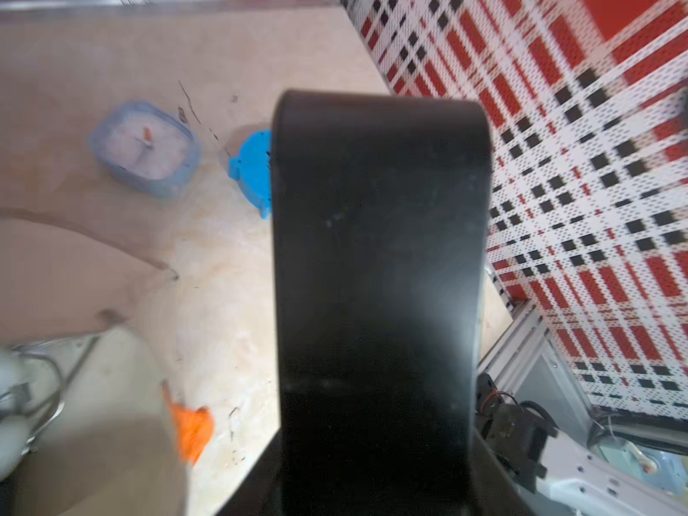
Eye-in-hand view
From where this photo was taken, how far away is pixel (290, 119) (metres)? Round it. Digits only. 0.05
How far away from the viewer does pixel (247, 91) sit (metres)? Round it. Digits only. 0.47
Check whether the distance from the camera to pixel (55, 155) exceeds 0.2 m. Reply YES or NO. YES
